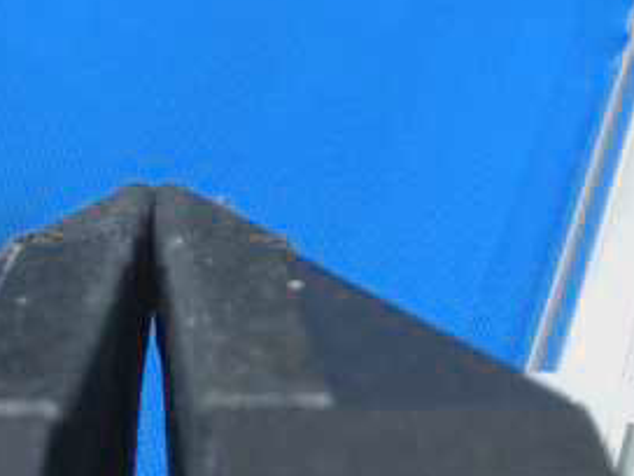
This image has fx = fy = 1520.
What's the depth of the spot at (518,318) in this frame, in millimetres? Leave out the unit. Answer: 294
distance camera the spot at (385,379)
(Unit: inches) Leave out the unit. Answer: 3.9
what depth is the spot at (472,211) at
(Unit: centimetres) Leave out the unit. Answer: 30.7
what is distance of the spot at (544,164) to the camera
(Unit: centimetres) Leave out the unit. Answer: 32.1
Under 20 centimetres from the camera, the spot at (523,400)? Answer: Yes.
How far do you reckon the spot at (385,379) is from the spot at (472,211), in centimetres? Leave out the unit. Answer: 21.1
